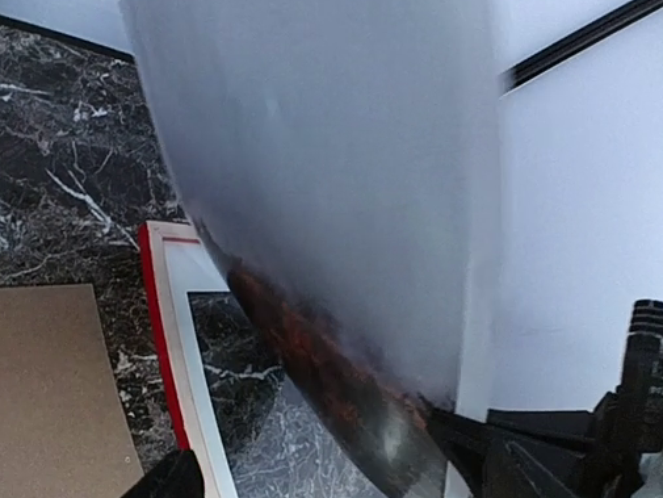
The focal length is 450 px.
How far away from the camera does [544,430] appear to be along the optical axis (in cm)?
17.7

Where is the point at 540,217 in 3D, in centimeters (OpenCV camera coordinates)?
(38.5, -5.6, 77.0)

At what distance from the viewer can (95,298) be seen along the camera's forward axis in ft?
1.111

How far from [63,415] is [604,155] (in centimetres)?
85.8

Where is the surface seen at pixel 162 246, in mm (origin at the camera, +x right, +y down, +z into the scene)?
(-162, -2, 412)

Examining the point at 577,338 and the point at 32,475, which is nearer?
the point at 32,475

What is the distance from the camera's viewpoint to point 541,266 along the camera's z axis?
76.4 centimetres

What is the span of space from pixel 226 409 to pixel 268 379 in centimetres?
6.7

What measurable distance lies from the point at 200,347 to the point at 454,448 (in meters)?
0.275

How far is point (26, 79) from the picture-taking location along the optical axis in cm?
34.8

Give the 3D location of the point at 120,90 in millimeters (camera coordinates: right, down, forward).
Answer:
(-235, -175, 441)

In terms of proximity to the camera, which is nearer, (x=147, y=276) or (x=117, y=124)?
(x=147, y=276)

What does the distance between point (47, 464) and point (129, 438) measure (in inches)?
2.86

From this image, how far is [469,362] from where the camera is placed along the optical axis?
18.7 cm

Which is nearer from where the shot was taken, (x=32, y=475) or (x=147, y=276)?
(x=32, y=475)

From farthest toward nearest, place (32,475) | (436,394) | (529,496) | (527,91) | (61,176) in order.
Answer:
(527,91) > (61,176) > (32,475) > (436,394) > (529,496)

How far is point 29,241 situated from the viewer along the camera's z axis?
1.017ft

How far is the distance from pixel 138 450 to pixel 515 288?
2.271ft

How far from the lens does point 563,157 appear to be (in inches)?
29.29

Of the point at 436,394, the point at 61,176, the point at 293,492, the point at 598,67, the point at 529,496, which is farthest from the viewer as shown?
the point at 598,67

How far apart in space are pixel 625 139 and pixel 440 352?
716 mm

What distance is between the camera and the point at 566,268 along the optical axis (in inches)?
28.92

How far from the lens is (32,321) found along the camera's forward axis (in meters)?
0.287
